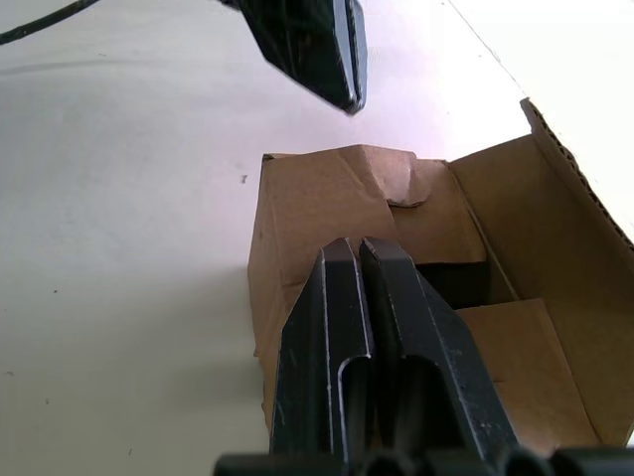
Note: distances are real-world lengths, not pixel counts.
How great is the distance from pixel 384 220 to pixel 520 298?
4.4 centimetres

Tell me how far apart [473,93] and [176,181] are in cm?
22.3

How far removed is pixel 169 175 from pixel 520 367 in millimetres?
169

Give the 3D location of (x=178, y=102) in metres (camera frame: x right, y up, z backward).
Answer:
(-0.079, 0.077, -0.221)

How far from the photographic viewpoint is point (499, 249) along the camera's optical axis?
11.8 centimetres

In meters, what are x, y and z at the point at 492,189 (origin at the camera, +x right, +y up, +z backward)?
(0.056, 0.015, -0.123)

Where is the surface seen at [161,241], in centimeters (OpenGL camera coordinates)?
(-6.8, -0.2, -17.0)

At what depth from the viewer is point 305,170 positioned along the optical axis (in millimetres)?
119

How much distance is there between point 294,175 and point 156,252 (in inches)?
3.25

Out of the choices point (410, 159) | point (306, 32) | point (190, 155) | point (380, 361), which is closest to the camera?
point (380, 361)

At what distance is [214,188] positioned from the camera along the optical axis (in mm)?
191

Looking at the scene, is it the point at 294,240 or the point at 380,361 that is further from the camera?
the point at 294,240

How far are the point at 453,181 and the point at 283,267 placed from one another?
0.237 feet

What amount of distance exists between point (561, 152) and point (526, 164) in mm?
21

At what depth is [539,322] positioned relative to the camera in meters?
0.10

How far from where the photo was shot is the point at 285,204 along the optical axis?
11.3 cm

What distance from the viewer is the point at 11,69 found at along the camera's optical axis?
0.21 m

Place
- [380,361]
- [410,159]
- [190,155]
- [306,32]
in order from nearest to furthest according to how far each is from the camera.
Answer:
1. [380,361]
2. [306,32]
3. [410,159]
4. [190,155]

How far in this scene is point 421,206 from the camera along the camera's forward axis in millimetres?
126

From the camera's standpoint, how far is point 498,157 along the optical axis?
120mm

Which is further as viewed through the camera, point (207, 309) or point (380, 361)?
point (207, 309)

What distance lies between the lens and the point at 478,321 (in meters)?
0.09

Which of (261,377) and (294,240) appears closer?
(294,240)
